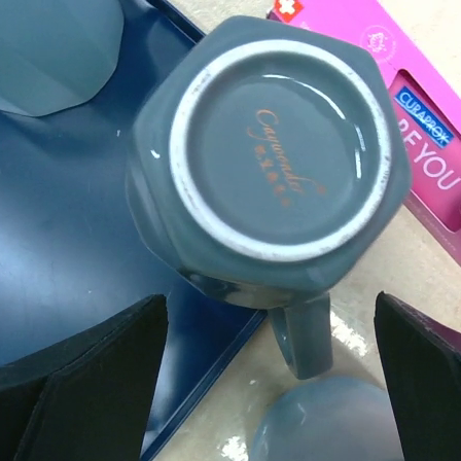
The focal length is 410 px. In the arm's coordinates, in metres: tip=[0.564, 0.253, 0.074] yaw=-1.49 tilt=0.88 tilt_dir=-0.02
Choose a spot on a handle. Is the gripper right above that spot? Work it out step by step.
Handle: at (300, 324)
Spot straight below the gripper: (269, 301)
Offset right in the picture ≈ 0.006 m
Offset up in the picture ≈ -0.004 m
Picture right, in the arm's axes = (cos(yaw), sin(yaw)) = (cos(-1.49), sin(-1.49)) = (0.081, -0.997)
Picture up, in the arm's axes = (-sin(yaw), cos(yaw)) = (0.997, 0.081)
Move = offset right · picture right + offset up · picture up = 0.006 · (0.081, -0.997) + (-0.004) · (0.997, 0.081) = (-0.004, -0.006) m
Target = tip + move = (0.564, 0.253) + (-0.004, -0.006) = (0.560, 0.247) m
Length of the move = √((-0.004)² + (-0.006)²) = 0.007 m
Lined up (within 0.02 m)? 0.007 < 0.02, so yes
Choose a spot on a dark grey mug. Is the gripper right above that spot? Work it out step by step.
Dark grey mug: at (269, 169)
Spot straight below the gripper: (269, 301)
Offset right in the picture ≈ -0.008 m
Offset up in the picture ≈ 0.035 m
Picture right, in the arm's axes = (cos(yaw), sin(yaw)) = (cos(-1.49), sin(-1.49)) = (0.081, -0.997)
Picture up, in the arm's axes = (-sin(yaw), cos(yaw)) = (0.997, 0.081)
Move = offset right · picture right + offset up · picture up = -0.008 · (0.081, -0.997) + 0.035 · (0.997, 0.081) = (0.034, 0.011) m
Target = tip + move = (0.564, 0.253) + (0.034, 0.011) = (0.598, 0.264) m
Length of the move = √(0.034² + 0.011²) = 0.036 m
Lined up (within 0.02 m)? 0.036 ≥ 0.02, so no
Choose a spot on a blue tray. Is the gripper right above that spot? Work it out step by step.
Blue tray: at (42, 256)
Spot straight below the gripper: (269, 301)
Offset right in the picture ≈ -0.102 m
Offset up in the picture ≈ 0.015 m
Picture right, in the arm's axes = (cos(yaw), sin(yaw)) = (cos(-1.49), sin(-1.49)) = (0.081, -0.997)
Picture up, in the arm's axes = (-sin(yaw), cos(yaw)) = (0.997, 0.081)
Move = offset right · picture right + offset up · picture up = -0.102 · (0.081, -0.997) + 0.015 · (0.997, 0.081) = (0.007, 0.103) m
Target = tip + move = (0.564, 0.253) + (0.007, 0.103) = (0.571, 0.356) m
Length of the move = √(0.007² + 0.103²) = 0.103 m
Lined up (within 0.02 m)? 0.103 ≥ 0.02, so no
